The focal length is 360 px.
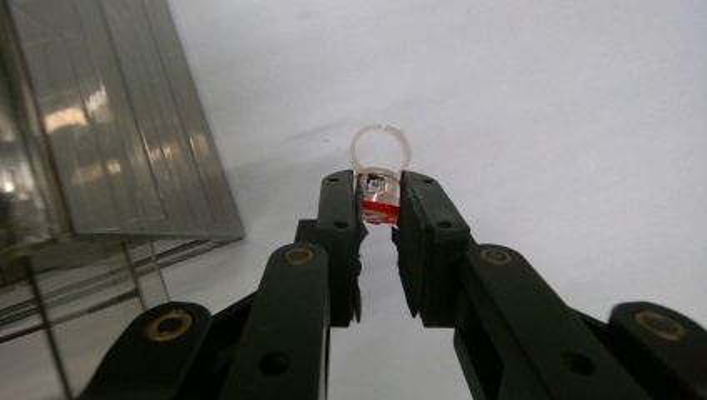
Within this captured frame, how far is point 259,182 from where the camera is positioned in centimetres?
15.2

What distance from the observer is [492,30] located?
161 millimetres

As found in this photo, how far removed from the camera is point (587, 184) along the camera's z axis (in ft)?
0.515

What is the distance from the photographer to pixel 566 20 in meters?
0.162

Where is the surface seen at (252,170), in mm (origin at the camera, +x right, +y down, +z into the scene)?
(-42, -12, 152)

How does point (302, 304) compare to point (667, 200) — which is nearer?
point (302, 304)

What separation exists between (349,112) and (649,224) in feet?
0.458

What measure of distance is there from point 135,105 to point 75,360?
11.7cm

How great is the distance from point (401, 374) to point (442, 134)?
0.102m

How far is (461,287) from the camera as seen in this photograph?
0.078 m

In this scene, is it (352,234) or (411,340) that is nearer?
(352,234)

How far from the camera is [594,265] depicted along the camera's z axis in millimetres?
155

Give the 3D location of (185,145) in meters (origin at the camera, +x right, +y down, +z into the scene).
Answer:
(-0.054, -0.018, 0.117)

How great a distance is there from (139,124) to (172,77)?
49mm

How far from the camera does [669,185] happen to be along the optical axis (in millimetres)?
158

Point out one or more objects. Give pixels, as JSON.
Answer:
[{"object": "small ring", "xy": [381, 172]}]

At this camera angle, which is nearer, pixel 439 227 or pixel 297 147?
pixel 439 227

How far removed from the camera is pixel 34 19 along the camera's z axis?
0.061 m
